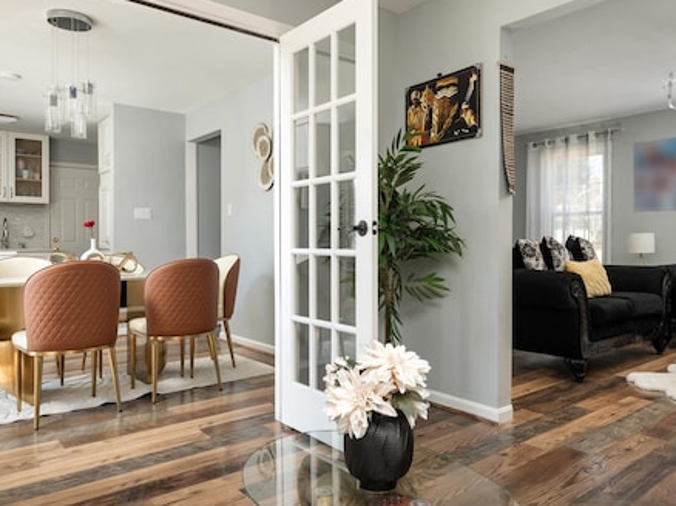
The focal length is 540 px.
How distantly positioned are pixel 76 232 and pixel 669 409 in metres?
7.21

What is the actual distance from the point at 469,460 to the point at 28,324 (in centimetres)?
242

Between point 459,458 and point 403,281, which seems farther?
point 403,281

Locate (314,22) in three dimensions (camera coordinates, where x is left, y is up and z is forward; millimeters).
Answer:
(116, 1184, 2805)

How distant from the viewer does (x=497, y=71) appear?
294 centimetres

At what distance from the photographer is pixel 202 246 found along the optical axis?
6.64 metres

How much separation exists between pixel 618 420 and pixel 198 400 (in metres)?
2.54

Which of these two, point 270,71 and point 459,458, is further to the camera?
point 270,71

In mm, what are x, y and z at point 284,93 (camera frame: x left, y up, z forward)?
(286, 883, 3035)

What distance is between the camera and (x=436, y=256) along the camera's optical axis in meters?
3.28

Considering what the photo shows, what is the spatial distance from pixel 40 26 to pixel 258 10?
208 cm

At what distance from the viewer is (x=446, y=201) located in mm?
3264

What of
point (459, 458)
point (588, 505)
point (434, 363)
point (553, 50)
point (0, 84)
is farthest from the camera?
point (0, 84)

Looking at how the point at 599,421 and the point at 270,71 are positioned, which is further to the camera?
the point at 270,71

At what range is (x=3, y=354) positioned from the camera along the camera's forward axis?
3669 millimetres

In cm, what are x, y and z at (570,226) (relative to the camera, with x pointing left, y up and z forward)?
(-316, 37, 711)

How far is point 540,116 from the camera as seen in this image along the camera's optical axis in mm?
6739

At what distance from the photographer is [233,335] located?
5723 millimetres

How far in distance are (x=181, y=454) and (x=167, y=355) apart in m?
2.25

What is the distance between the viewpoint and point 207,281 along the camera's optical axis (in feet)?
12.2

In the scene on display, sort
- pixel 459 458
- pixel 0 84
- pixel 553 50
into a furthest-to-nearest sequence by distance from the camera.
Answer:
pixel 0 84 > pixel 553 50 > pixel 459 458

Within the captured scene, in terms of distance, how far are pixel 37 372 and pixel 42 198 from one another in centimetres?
498

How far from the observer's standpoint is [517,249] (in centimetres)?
450
